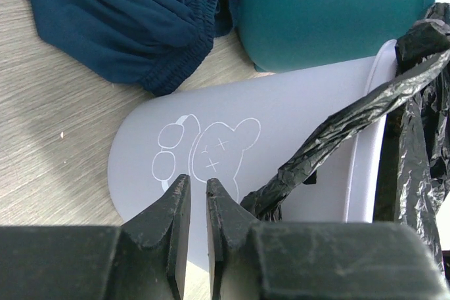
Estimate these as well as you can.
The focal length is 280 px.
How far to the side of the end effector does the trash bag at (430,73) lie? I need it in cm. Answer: 12.7 to the right
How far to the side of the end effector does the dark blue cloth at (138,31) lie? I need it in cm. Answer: 6.2 to the left
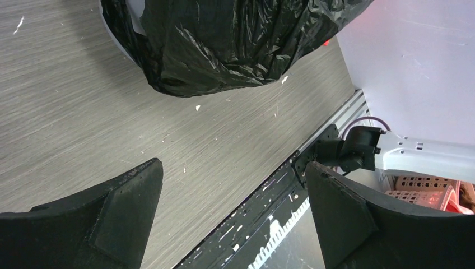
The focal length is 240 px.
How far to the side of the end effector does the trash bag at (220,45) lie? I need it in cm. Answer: 0.9 to the left
